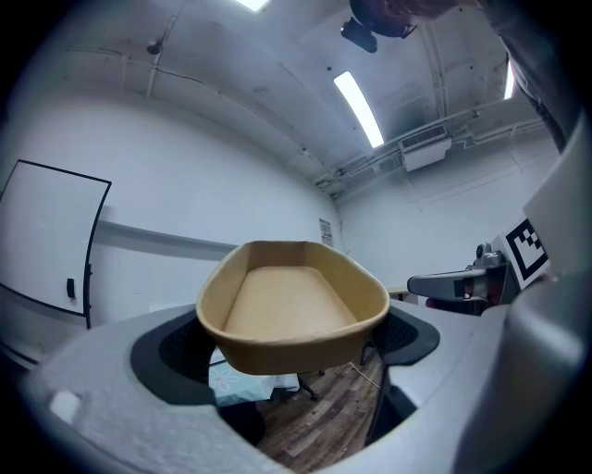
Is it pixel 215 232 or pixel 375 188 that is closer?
pixel 215 232

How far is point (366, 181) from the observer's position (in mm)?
2908

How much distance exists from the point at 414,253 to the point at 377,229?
2.856 ft

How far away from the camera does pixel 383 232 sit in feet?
8.483

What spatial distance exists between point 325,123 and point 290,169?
952 mm

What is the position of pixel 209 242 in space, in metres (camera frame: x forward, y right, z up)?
(1.175, -0.801, -0.055)

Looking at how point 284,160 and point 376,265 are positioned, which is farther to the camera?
point 376,265

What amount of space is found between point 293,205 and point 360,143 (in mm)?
1576

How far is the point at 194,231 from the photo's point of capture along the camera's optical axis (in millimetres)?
1058

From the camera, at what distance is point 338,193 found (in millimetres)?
3286

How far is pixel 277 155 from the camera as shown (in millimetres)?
2124

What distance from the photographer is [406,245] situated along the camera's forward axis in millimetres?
2258

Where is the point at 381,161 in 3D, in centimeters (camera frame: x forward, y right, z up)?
(229.5, 167.2, 146.1)

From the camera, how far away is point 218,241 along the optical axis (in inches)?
47.37

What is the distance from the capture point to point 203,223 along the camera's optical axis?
1.131m

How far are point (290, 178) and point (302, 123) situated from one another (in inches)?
35.06

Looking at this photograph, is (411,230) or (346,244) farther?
(346,244)

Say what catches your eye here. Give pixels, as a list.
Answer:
- container [290,313]
